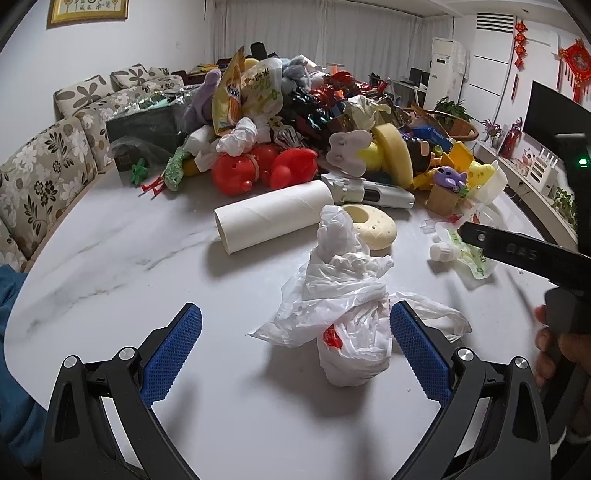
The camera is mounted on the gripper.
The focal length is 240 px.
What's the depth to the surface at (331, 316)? About 0.11 m.
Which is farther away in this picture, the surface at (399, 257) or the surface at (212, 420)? The surface at (399, 257).
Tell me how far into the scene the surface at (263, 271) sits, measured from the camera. About 0.19 m.
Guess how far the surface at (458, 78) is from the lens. About 2.29 m.
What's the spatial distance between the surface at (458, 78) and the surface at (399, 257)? About 4.01 m.
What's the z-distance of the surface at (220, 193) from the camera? About 0.27 m.
